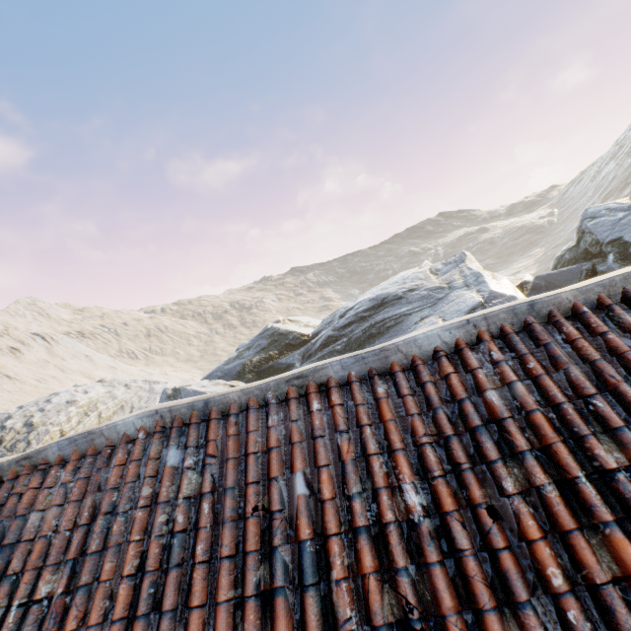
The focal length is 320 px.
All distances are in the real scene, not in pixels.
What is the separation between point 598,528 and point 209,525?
7.78 ft

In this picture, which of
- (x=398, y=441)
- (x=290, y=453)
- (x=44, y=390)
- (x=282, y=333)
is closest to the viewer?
(x=398, y=441)

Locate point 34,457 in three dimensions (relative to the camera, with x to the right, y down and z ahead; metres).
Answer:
(-2.82, 1.43, 3.16)

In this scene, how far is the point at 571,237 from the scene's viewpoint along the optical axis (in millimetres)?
76562

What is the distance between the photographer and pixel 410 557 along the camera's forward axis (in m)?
1.86

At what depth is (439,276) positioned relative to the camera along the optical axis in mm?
19203

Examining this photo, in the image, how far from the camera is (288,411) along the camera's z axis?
105 inches

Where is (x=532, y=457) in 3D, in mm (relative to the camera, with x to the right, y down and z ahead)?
(1335, 875, 1938)

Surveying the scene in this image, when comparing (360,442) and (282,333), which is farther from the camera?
(282,333)

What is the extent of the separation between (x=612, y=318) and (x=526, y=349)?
26.3 inches

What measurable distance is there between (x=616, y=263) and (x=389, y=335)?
9.85 m

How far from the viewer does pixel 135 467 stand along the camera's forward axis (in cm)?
274

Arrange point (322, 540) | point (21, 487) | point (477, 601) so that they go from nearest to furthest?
point (477, 601) → point (322, 540) → point (21, 487)

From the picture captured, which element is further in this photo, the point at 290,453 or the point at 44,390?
the point at 44,390

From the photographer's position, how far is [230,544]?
7.03 feet

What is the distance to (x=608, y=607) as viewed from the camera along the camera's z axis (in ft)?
4.86

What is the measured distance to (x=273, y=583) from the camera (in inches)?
75.9

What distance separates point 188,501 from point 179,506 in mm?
66

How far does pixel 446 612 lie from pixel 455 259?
67.5ft

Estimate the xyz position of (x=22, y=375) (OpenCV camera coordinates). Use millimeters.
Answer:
(-50406, 10251, 54219)

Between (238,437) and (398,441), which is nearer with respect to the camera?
(398,441)

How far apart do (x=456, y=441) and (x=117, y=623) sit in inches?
98.3

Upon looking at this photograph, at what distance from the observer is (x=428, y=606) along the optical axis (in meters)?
1.70
